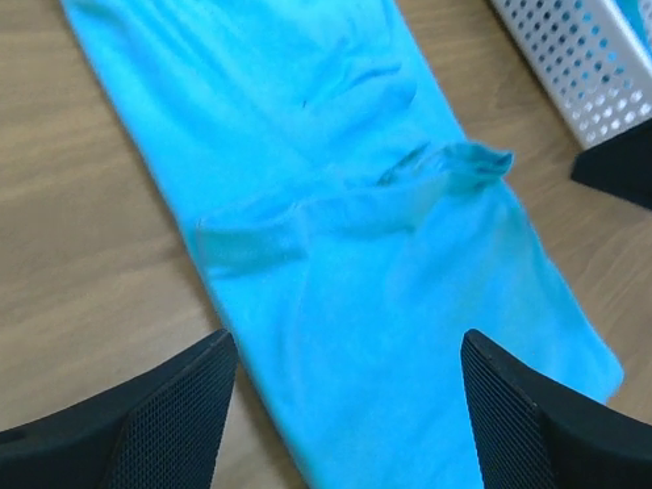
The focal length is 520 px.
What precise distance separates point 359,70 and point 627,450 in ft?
0.95

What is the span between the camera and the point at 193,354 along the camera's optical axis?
0.12 m

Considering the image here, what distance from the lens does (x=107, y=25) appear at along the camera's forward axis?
250 mm

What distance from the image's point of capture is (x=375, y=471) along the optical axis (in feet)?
0.72

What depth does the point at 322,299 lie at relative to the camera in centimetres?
23.6

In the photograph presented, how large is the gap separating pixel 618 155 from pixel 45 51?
25.3cm

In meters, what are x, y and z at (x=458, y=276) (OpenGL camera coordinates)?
(0.074, -0.018, -0.284)

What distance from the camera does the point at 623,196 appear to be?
8.39 inches

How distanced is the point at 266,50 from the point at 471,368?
225mm

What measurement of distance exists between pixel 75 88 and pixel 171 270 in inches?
3.64

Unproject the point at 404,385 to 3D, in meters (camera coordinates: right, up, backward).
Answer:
(0.037, -0.068, -0.241)

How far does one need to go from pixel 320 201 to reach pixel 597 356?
0.20 m

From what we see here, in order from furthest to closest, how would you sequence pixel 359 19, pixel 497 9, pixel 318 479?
pixel 497 9
pixel 359 19
pixel 318 479

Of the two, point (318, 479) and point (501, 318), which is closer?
point (318, 479)

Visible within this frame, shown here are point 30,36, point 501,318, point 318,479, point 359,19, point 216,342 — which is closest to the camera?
point 216,342

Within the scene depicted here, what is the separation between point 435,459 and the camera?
0.23m

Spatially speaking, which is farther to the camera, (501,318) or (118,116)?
(501,318)

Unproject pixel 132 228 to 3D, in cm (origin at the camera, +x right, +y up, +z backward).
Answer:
(-8.2, 0.7, -22.6)

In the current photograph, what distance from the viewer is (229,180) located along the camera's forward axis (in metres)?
0.25

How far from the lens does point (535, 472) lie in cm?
7.8

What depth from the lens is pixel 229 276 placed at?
22.1 centimetres

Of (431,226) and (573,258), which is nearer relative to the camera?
(431,226)

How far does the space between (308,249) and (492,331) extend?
120 mm
